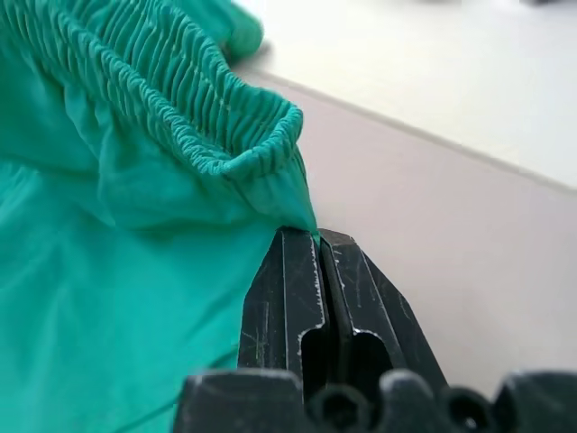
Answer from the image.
<question>Checking: how far is point (36, 207) from my camera right now (cm)?</question>
<answer>19.0cm.</answer>
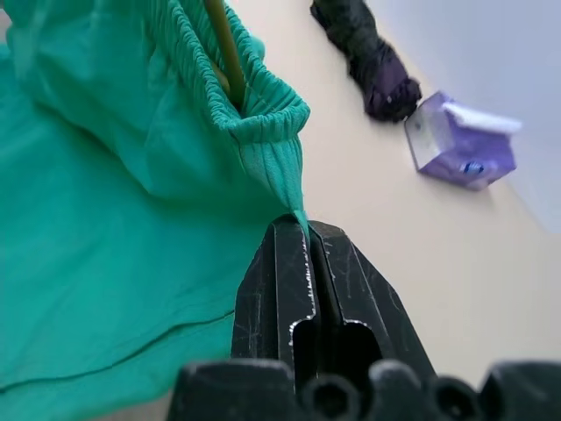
<question>Checking: how far is point (58, 138) from my camera right now (cm)?</question>
<answer>22.6cm.</answer>
